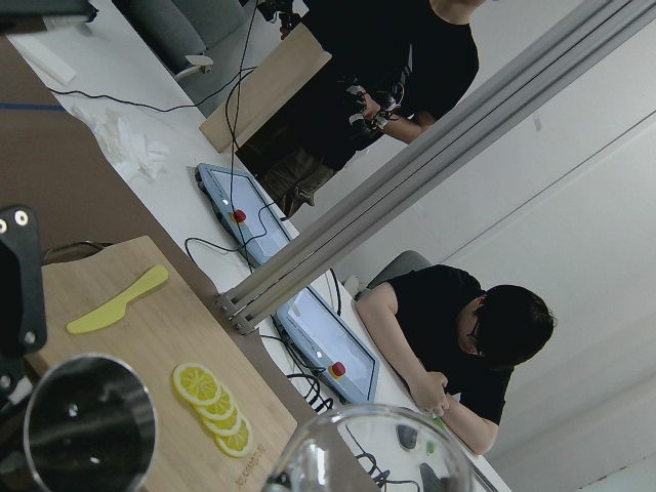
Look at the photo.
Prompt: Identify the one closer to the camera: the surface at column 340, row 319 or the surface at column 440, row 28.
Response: The surface at column 340, row 319 is closest.

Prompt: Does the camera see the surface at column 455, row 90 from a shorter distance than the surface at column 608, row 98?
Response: Yes

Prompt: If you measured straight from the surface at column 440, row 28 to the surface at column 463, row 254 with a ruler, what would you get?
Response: Roughly 4 ft in a straight line.

